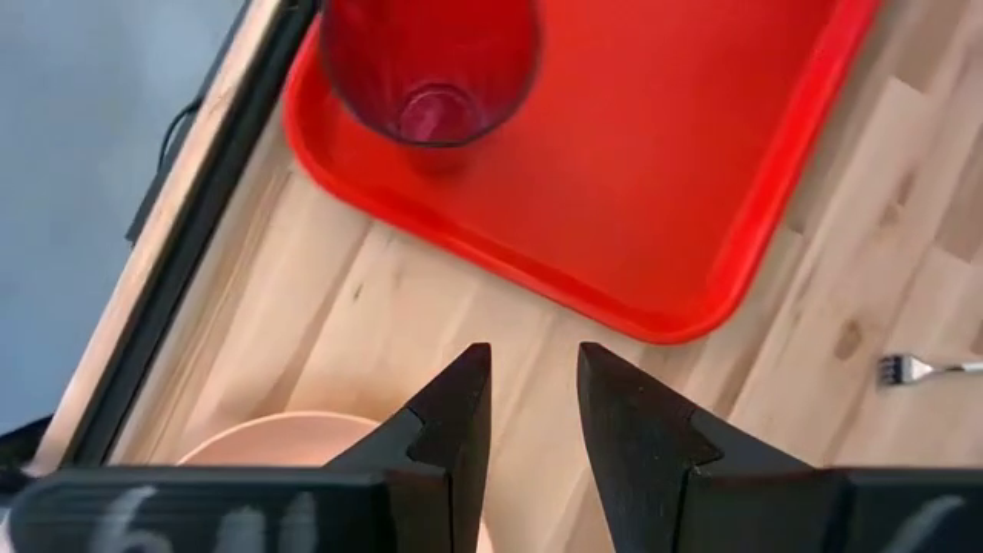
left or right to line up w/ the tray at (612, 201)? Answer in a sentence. Relative to the end effector, the tray at (612, 201) falls on the right.
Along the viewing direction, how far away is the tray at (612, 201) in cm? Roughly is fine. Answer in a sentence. The distance between the lens and the tray at (612, 201) is 37 centimeters.
